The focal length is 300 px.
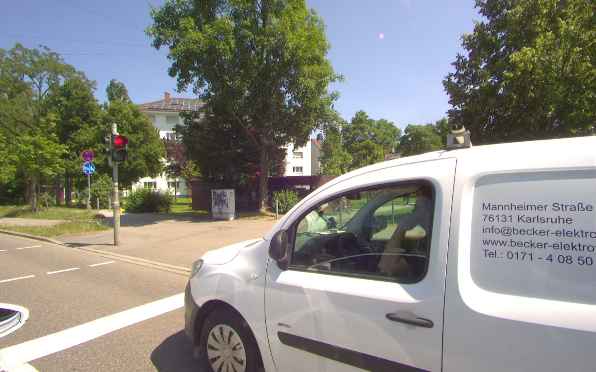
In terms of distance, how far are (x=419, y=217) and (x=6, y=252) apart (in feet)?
33.7

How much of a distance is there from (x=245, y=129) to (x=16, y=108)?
22.9 metres

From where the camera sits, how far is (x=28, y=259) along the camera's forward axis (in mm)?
6979

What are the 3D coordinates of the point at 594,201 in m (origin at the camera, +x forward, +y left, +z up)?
(1.31, -1.27, -0.04)

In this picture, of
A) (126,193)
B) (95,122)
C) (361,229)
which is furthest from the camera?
(95,122)

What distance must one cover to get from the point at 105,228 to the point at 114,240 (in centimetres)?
343

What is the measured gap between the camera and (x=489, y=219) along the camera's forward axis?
1470 millimetres

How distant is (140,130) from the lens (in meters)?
29.3

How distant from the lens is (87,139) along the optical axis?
1238 inches

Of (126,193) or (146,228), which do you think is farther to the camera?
(126,193)

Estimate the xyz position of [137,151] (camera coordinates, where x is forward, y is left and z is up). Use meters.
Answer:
(29.15, 15.34, 3.73)

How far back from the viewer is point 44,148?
18277 mm

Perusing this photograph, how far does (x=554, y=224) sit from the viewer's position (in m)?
1.33

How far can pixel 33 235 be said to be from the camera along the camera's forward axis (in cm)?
1035

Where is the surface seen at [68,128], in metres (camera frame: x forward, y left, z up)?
(32.91, 24.87, 6.60)

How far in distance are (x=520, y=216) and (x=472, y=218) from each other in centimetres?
19

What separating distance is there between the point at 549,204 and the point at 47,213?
21.9 m

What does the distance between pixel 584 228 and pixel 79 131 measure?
40584mm

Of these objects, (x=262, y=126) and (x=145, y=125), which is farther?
(x=145, y=125)

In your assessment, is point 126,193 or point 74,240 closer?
point 74,240

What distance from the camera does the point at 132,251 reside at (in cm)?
780

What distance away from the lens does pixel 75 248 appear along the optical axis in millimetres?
8473

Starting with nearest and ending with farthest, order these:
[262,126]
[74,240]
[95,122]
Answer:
[74,240] → [262,126] → [95,122]
